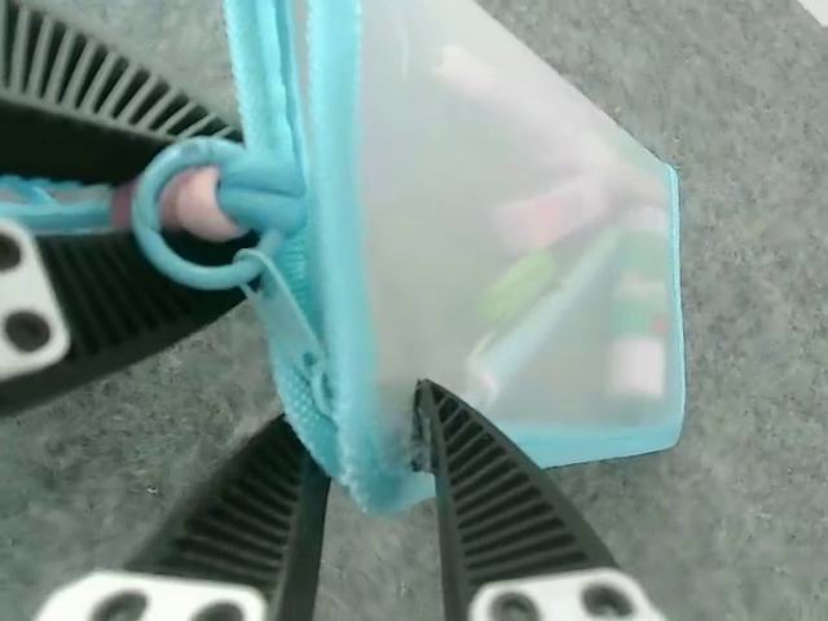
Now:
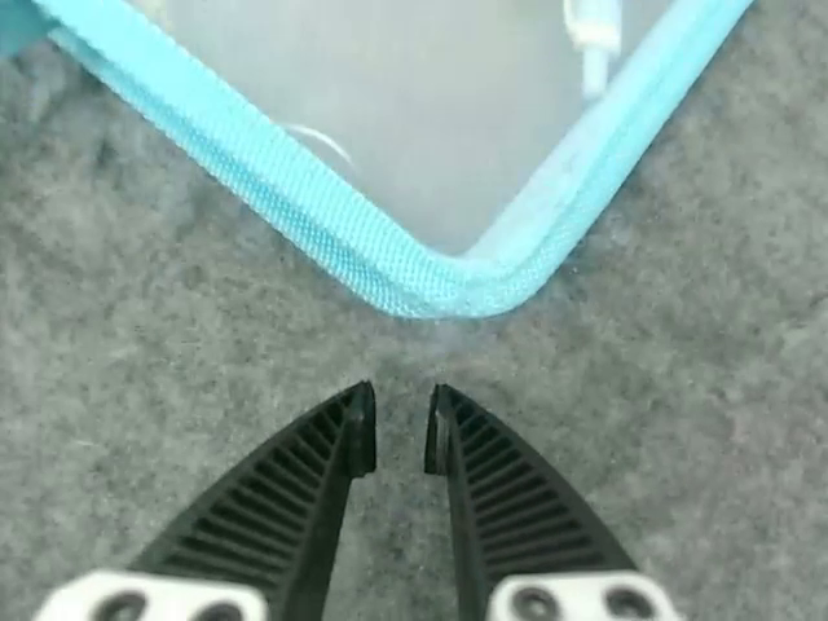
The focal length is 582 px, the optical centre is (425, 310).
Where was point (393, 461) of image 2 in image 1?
out of view
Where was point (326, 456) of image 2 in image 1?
on the gripper
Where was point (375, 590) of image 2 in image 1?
out of view
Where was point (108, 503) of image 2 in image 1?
out of view
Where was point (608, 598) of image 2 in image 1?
on the gripper
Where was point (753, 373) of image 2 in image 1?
out of view
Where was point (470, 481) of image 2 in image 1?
on the gripper
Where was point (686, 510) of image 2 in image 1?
out of view
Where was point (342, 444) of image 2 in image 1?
on the gripper
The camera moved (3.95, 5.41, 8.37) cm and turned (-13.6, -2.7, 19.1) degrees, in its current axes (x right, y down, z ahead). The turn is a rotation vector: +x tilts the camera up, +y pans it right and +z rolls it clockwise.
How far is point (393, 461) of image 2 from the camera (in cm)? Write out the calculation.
Same point in image 1: out of view, so can't triangulate
Depth by eye ≈ 13.7 cm
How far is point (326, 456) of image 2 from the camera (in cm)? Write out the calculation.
Same point in image 1: it moves with the camera, so can't triangulate
Depth by eye ≈ 10.9 cm
